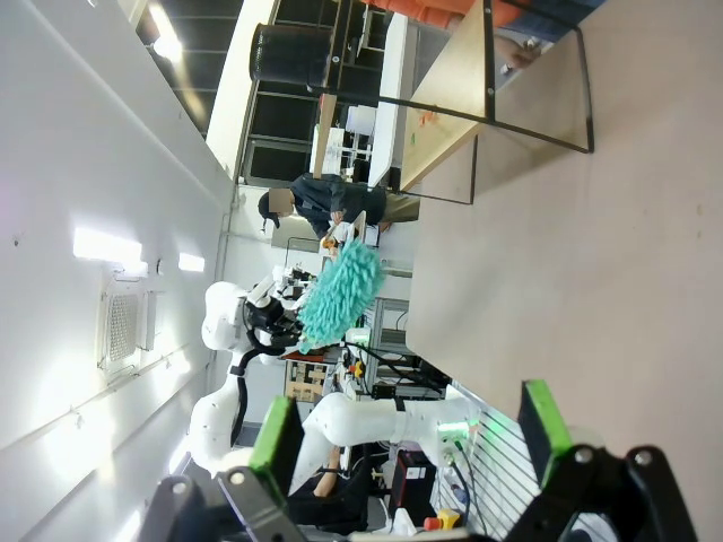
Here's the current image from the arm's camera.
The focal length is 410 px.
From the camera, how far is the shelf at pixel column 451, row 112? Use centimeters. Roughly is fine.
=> 42 cm
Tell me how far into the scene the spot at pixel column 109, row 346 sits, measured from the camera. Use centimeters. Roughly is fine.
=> 262 cm
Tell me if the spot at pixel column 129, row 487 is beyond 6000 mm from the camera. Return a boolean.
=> False
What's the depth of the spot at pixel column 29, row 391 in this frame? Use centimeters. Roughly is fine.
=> 164 cm
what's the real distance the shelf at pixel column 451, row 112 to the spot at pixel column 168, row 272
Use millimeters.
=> 3887 mm
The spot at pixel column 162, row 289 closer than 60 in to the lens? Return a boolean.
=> False
